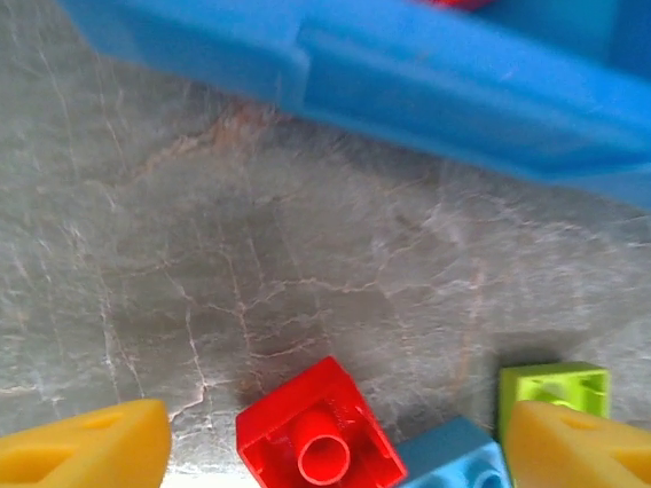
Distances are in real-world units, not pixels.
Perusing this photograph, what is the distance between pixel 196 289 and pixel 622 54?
146 millimetres

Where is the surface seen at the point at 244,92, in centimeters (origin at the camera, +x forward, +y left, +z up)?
(9.8, 1.7, 3.3)

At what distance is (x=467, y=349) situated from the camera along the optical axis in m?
0.141

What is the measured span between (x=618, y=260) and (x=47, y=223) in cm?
17.6

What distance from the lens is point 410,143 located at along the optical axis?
4.35 inches

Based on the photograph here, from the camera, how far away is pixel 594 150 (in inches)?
3.64

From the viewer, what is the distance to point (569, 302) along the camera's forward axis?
0.149 meters

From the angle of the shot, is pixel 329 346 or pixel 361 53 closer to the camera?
pixel 361 53

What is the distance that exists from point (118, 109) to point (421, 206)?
0.088 meters

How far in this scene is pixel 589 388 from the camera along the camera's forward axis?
13.8cm

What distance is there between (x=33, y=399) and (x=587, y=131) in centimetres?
14.3

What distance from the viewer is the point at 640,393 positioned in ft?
0.513

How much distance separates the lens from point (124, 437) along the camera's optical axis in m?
0.074

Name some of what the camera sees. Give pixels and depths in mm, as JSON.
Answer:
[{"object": "green brick", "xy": [556, 390], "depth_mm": 137}, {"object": "desk", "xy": [257, 243], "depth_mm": 126}, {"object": "red brick", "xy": [320, 443], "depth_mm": 114}]

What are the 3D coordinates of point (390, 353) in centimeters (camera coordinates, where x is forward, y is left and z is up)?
(13.6, -2.0, -3.3)

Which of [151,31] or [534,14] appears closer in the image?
[151,31]

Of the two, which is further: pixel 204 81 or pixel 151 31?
pixel 204 81

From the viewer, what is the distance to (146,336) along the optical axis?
4.75 inches
